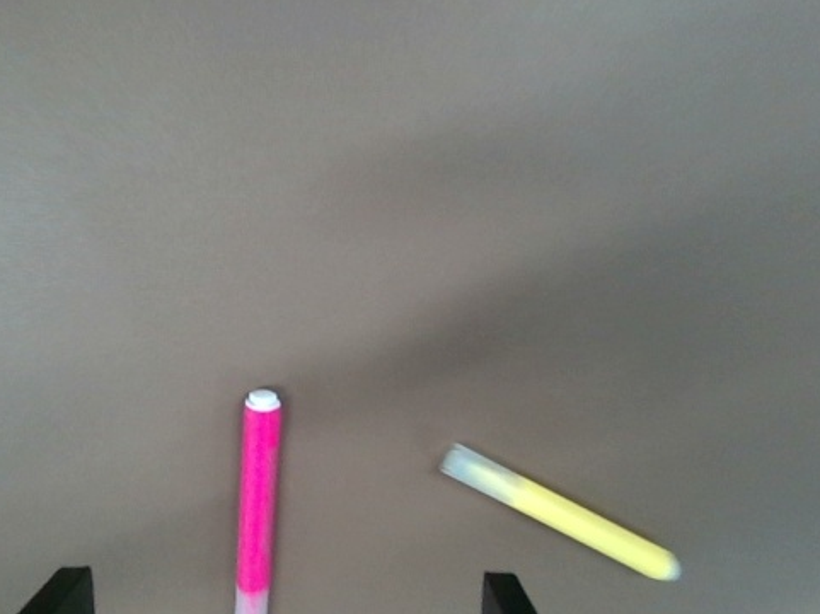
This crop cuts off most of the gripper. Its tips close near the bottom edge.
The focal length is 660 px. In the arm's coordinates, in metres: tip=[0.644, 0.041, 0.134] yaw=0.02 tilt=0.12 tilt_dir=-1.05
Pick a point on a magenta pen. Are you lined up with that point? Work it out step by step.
Magenta pen: pixel (263, 405)
Going straight down, the gripper lands at: (292, 413)
Error right in the picture ≈ -0.012 m
Error up in the picture ≈ 0.007 m
Picture right, in the arm's axes = (cos(yaw), sin(yaw)) = (cos(0.02), sin(0.02)) = (1.000, 0.020)
Picture up, in the arm's axes = (-sin(yaw), cos(yaw)) = (-0.020, 1.000)
Move = error right × picture right + error up × picture up = -0.012 × (1.000, 0.020) + 0.007 × (-0.020, 1.000) = (-0.012, 0.007) m
Target = tip + move = (0.644, 0.041) + (-0.012, 0.007) = (0.632, 0.048) m
Distance to move = √((-0.012)² + 0.007²) = 0.014 m
Lined up (within 0.02 m)? 0.014 < 0.02, so yes
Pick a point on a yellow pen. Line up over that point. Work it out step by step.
Yellow pen: pixel (510, 488)
Going straight down, the gripper lands at: (292, 413)
Error right in the picture ≈ 0.101 m
Error up in the picture ≈ -0.039 m
Picture right, in the arm's axes = (cos(yaw), sin(yaw)) = (cos(0.02), sin(0.02)) = (1.000, 0.020)
Picture up, in the arm's axes = (-sin(yaw), cos(yaw)) = (-0.020, 1.000)
Move = error right × picture right + error up × picture up = 0.101 × (1.000, 0.020) + (-0.039) × (-0.020, 1.000) = (0.102, -0.037) m
Target = tip + move = (0.644, 0.041) + (0.102, -0.037) = (0.746, 0.004) m
Distance to move = √(0.102² + (-0.037)²) = 0.109 m
Already lined up (within 0.02 m)? 0.109 ≥ 0.02, so no
